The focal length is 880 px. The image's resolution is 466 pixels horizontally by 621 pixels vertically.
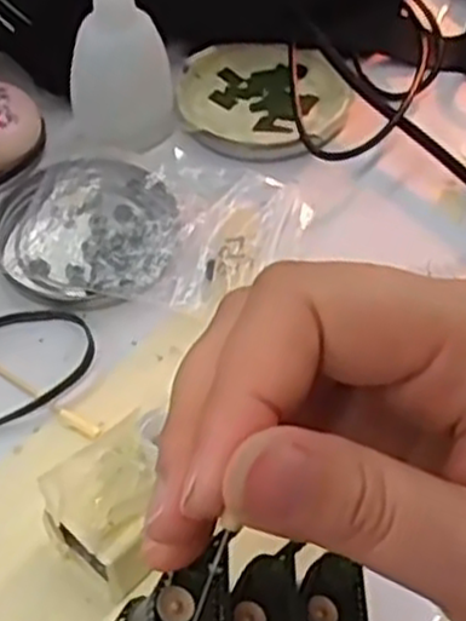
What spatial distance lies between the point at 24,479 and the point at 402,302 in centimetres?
19.7

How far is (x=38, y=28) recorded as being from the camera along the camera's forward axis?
461mm

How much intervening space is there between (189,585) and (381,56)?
0.336 metres

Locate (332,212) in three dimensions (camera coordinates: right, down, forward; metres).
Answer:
(0.042, -0.041, 0.387)

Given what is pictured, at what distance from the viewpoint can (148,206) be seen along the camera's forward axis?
0.388 meters

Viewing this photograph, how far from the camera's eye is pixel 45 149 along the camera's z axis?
1.379ft

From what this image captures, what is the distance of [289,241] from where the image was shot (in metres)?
0.381

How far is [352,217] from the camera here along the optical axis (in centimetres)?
38.7

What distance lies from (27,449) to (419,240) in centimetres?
18.5

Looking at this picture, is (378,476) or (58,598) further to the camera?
(58,598)

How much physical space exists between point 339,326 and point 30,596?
17.8 centimetres

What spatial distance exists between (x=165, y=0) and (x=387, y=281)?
315 mm

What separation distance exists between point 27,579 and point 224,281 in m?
0.144

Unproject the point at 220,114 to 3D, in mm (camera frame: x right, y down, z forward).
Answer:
(-6, -93, 435)

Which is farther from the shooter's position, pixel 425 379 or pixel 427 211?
pixel 427 211

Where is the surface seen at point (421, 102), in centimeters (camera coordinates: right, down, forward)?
(8.8, -9.7, 43.7)

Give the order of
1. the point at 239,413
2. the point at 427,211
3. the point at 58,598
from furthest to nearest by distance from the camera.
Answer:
the point at 427,211, the point at 58,598, the point at 239,413

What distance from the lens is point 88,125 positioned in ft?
1.333

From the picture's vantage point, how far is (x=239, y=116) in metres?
0.434

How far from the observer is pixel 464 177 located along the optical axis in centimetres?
39.4

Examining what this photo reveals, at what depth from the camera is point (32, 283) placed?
14.52 inches

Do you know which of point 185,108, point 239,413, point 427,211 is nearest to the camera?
point 239,413

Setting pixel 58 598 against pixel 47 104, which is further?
pixel 47 104
